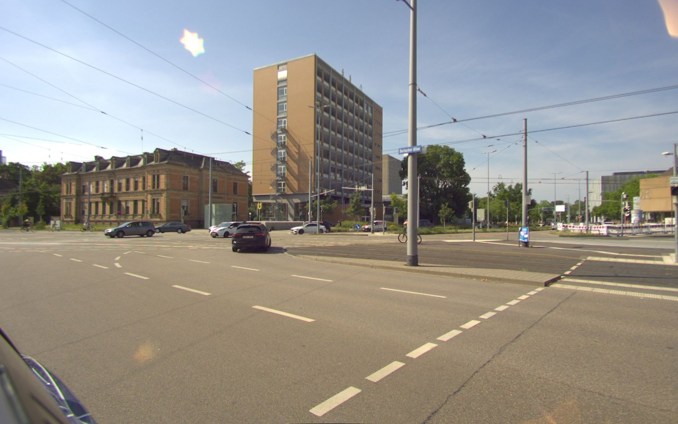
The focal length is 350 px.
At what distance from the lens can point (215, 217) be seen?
191 ft

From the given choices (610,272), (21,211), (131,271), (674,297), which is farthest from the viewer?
(21,211)

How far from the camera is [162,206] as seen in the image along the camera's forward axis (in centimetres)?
6027

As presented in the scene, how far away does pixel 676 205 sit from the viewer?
154 ft

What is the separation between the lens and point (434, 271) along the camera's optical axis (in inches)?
402

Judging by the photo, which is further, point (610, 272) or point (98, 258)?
point (98, 258)

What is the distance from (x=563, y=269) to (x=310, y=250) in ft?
41.1

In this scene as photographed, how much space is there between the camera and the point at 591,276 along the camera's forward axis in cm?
1097

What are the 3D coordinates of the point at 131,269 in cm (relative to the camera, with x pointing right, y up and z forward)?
(-640, -179, 1115)

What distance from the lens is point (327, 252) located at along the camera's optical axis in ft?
64.3

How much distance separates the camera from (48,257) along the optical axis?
15.3m

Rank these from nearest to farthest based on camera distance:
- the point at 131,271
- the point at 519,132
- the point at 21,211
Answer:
the point at 131,271
the point at 519,132
the point at 21,211

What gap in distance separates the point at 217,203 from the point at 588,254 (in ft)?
205

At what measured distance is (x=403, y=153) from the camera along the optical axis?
1173 cm

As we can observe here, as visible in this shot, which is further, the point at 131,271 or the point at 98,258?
the point at 98,258

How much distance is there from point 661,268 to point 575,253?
4475 mm

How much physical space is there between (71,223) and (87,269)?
7893 cm

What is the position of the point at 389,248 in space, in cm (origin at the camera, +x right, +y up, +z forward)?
(344, -228, 2169)

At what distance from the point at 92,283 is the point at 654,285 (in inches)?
545

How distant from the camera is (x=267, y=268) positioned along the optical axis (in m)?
11.9

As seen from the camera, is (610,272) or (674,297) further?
(610,272)

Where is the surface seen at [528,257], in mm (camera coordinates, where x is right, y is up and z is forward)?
(9027, -2117, 16336)

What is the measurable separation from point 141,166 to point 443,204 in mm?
62333
